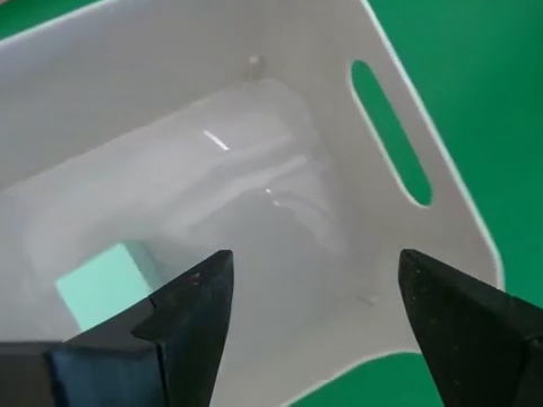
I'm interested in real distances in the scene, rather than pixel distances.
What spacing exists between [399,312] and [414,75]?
0.13 meters

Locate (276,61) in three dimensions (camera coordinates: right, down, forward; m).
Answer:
(0.003, -0.067, 0.173)

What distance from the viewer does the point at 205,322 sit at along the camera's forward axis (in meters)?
0.08

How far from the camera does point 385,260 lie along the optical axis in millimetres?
182

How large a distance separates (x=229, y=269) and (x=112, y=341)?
0.138ft

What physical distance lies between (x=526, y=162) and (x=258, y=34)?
160 mm

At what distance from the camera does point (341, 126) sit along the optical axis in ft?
0.53

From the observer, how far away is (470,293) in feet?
0.24

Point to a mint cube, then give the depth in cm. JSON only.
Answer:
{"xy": [111, 282], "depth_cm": 14.6}

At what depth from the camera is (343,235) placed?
184 mm

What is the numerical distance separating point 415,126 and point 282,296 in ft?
0.34

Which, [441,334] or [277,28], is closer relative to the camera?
[441,334]

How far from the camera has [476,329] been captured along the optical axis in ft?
0.23

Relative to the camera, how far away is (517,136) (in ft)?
0.65

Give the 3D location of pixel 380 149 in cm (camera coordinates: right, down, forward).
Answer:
(4.2, -2.1, 14.0)

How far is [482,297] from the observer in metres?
0.07

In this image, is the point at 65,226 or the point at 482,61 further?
the point at 482,61

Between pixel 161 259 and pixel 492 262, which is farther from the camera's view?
pixel 161 259

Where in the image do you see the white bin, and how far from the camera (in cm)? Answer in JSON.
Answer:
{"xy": [393, 68], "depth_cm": 11.2}
